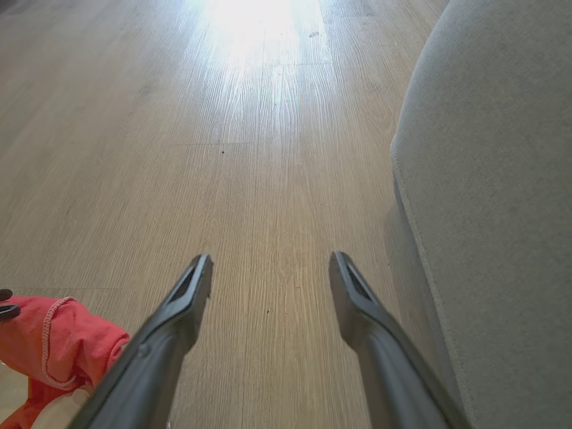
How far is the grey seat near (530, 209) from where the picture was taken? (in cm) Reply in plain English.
The grey seat near (530, 209) lies at roughly 17.0 centimetres from the camera.
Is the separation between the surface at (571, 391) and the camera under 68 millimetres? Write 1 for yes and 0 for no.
0
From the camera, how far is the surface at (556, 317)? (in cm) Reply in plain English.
From where the picture was taken, the surface at (556, 317) is about 15.3 centimetres away.
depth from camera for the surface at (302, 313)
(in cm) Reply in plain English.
From the lens, the surface at (302, 313) is about 37.4 centimetres away.
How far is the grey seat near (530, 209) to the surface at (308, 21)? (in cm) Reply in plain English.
The distance of the grey seat near (530, 209) from the surface at (308, 21) is about 93.7 centimetres.
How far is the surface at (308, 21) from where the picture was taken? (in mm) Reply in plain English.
The surface at (308, 21) has a depth from the camera of 897 millimetres.
